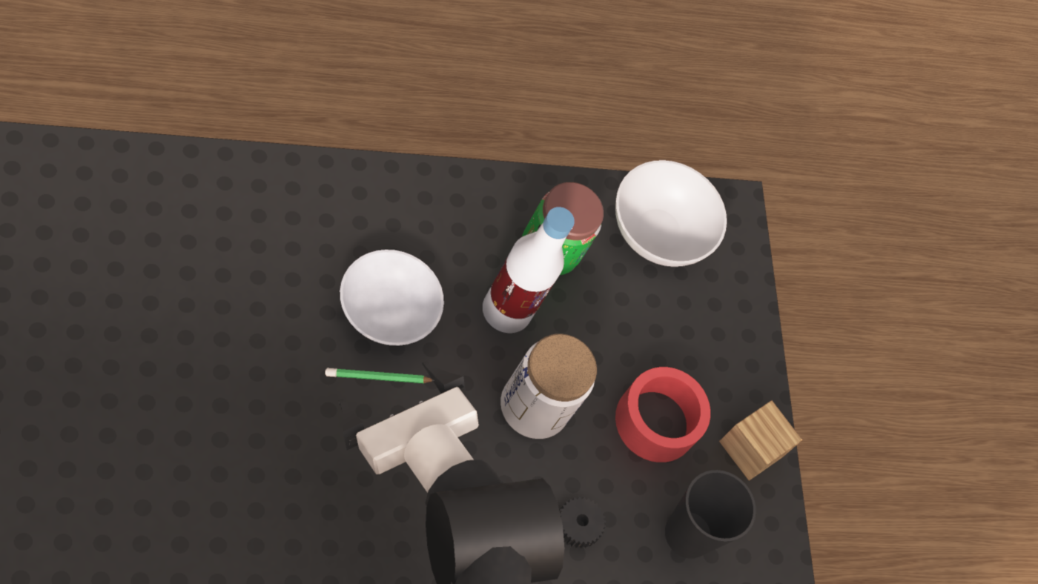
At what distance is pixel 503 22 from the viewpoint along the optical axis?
2.987 meters

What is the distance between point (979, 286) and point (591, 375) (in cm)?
134.4

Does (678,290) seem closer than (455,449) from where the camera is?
No

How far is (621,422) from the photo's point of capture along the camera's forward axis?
1.984 m

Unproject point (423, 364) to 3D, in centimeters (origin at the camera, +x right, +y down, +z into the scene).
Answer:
(-10.1, 7.7, 183.3)

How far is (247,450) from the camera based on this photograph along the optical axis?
1874 millimetres

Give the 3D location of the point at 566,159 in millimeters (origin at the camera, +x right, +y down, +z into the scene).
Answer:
(79, -222, 2899)

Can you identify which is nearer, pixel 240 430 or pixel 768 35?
pixel 240 430

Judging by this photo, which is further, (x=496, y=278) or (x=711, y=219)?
(x=711, y=219)

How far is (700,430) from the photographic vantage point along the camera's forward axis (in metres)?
1.970

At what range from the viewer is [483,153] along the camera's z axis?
2.862 meters

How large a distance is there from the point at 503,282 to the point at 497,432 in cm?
17.1

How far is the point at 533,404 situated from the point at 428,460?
0.214 meters

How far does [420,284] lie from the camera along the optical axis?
6.552ft

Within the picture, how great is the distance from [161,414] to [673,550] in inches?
23.23

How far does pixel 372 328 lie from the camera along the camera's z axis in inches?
77.50

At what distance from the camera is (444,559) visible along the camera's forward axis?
5.365ft
